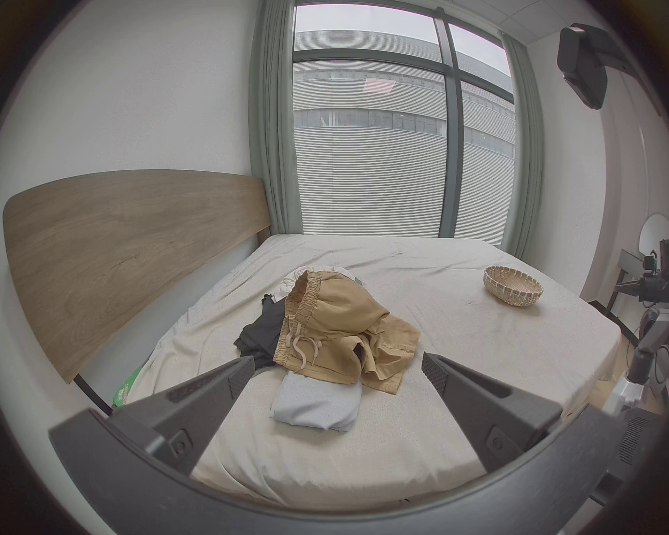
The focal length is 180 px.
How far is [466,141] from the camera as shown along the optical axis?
114.9cm

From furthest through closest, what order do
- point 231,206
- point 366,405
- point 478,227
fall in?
1. point 478,227
2. point 231,206
3. point 366,405

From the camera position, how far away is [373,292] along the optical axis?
669 mm

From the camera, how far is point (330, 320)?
1.173ft

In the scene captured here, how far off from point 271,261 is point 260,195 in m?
0.652

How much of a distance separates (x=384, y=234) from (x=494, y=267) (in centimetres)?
100.6

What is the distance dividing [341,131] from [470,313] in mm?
1549

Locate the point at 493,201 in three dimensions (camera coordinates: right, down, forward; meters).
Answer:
(1.568, -0.646, 1.325)

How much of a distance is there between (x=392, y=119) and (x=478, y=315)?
1581 millimetres

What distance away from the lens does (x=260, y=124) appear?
3.581 feet

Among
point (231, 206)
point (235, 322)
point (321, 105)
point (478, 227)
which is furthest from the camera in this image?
point (478, 227)

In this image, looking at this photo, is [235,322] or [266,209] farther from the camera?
[266,209]

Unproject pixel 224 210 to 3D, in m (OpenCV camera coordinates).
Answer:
(-0.554, -0.288, 0.805)

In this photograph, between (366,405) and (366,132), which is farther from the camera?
(366,132)

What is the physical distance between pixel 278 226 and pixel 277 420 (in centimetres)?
140.3

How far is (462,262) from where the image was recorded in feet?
3.021

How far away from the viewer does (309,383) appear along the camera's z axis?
1.012 feet

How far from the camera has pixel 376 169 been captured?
1386 mm

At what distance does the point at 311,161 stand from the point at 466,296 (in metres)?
1.454

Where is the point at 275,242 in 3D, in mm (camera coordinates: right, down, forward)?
(-414, -182, 1246)

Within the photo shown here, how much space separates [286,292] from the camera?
0.566 m

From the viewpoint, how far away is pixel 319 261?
92.3 cm

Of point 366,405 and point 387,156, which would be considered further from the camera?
point 387,156
